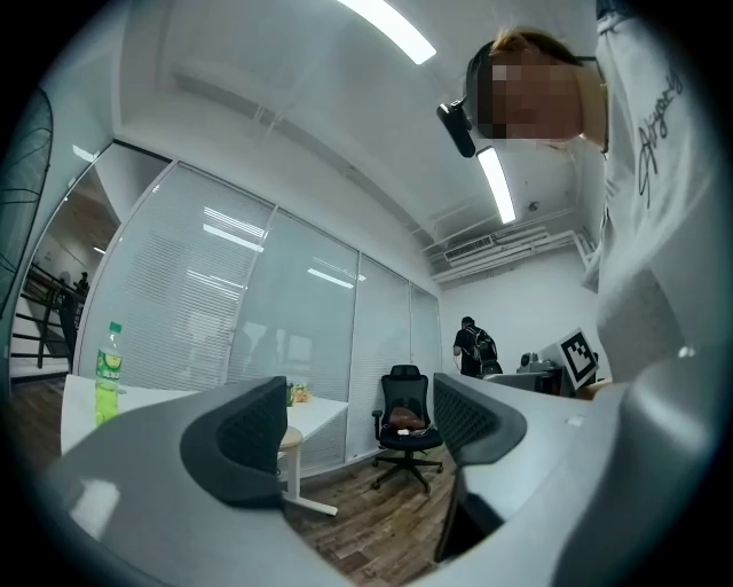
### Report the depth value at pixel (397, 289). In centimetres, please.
It's about 251 cm away.

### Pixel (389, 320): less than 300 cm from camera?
yes

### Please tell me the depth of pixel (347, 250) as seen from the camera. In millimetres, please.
Roughly 1989 mm from the viewpoint.

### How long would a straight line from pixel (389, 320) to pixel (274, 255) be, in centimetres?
I'd say 154 cm.

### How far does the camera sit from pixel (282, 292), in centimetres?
It's 134 cm away.

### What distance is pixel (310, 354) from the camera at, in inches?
I'd say 54 in.

